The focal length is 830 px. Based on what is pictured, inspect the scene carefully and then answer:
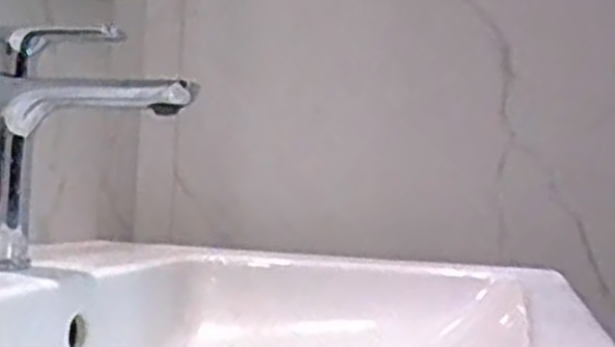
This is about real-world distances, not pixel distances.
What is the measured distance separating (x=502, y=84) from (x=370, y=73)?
140 millimetres

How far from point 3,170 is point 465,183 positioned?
0.494 m

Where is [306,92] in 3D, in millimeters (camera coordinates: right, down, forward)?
(-1, -89, 926)

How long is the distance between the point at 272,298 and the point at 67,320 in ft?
0.690

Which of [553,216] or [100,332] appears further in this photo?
[553,216]

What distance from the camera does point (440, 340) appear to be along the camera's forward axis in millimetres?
585

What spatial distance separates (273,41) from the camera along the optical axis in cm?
92.6

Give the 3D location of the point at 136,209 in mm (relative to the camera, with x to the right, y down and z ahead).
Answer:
(-187, 39, 906)

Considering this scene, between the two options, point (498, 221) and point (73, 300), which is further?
point (498, 221)

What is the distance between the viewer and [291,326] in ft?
2.171

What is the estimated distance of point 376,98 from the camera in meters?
0.909

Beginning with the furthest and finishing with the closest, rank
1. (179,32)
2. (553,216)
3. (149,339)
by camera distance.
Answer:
(179,32) → (553,216) → (149,339)

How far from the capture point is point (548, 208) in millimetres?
830

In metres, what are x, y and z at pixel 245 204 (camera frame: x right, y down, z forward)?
(-0.070, 0.034, 0.932)

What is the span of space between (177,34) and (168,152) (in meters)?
0.131

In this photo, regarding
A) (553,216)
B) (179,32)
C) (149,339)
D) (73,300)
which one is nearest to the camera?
(73,300)

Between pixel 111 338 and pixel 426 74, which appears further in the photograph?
pixel 426 74

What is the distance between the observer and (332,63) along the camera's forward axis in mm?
920

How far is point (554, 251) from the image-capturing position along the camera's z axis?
2.763 ft

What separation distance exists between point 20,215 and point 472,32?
0.504 metres

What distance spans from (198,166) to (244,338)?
0.311 meters

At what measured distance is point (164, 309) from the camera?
0.643m

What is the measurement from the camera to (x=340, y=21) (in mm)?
913
